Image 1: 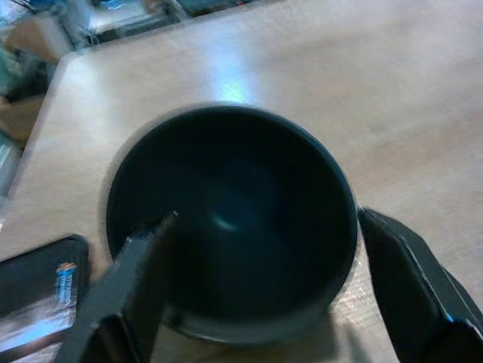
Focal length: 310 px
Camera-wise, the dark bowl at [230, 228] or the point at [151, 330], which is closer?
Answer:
point at [151, 330]
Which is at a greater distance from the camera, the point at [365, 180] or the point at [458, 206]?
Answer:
point at [365, 180]
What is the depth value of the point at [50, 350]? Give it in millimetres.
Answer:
131
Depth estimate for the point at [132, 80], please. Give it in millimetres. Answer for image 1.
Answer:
374
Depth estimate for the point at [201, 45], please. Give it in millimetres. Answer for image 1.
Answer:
422
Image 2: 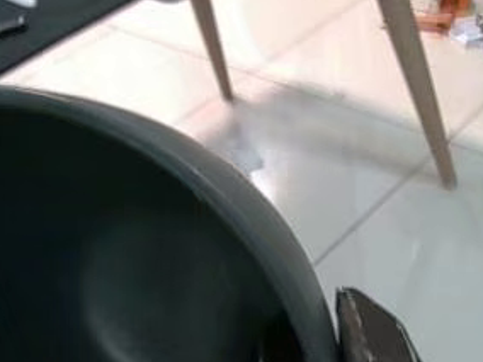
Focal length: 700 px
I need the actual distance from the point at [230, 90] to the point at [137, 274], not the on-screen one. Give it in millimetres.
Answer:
1449
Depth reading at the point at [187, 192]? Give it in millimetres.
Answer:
129
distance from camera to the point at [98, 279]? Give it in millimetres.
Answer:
135
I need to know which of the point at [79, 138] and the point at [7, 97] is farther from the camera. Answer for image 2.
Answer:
point at [79, 138]
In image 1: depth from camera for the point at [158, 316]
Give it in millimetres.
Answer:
82
